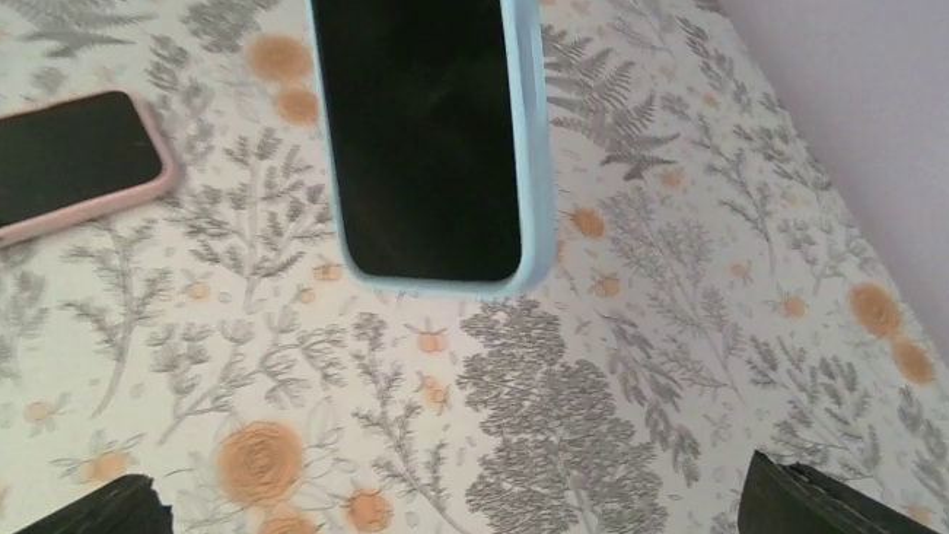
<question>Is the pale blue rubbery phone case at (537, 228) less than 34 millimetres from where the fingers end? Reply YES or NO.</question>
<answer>NO</answer>
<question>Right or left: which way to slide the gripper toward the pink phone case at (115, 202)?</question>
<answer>left</answer>
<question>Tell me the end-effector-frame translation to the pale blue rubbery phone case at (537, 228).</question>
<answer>15 millimetres right, then 22 millimetres up, then 62 millimetres forward</answer>
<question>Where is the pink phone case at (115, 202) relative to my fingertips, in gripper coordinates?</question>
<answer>189 millimetres left, then 30 millimetres down, then 240 millimetres forward</answer>
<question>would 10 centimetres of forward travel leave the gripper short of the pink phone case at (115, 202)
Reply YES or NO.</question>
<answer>YES</answer>
